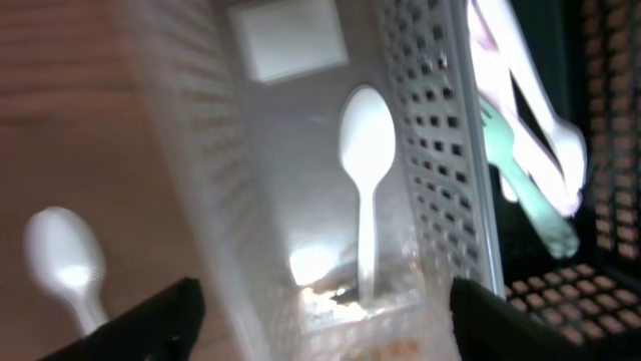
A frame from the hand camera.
Prompt: would 220 mm of forward travel leave the gripper short of the white spoon at 368,136
(A) Yes (B) No
Response: (B)

Prompt: Is the white spoon at 368,136 sitting left or right of the fingertips?
(A) right (B) left
Response: (A)

